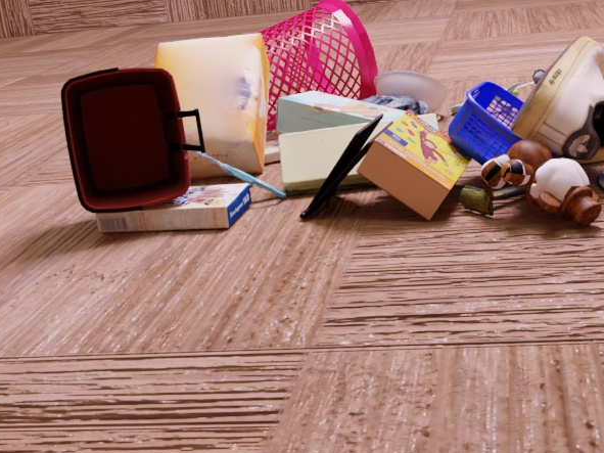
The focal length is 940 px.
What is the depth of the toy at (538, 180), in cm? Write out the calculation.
Edges: (484, 164), (600, 212)
Real size: about 11.9 cm
Apparent size = sqrt((600 - 484)^2 + (212 - 164)^2) = 126 px
Distance = focal length * real size / apparent size = 940 * 11.9 / 126 = 88.8 cm
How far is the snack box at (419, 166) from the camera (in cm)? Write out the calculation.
Edges: (376, 135), (453, 188)
Real size: about 9.7 cm
Apparent size = sqrt((453 - 376)^2 + (188 - 135)^2) = 93 px
Distance = focal length * real size / apparent size = 940 * 9.7 / 93 = 98.0 cm
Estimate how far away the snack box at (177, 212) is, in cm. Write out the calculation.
Edges: (95, 216), (250, 203)
Real size: about 16.8 cm
Apparent size = sqrt((250 - 95)^2 + (216 - 203)^2) = 156 px
Distance = focal length * real size / apparent size = 940 * 16.8 / 156 = 101.2 cm
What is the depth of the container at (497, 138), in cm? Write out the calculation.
Edges: (465, 94), (534, 180)
Real size: about 11.9 cm
Apparent size = sqrt((534 - 465)^2 + (180 - 94)^2) = 110 px
Distance = focal length * real size / apparent size = 940 * 11.9 / 110 = 101.7 cm
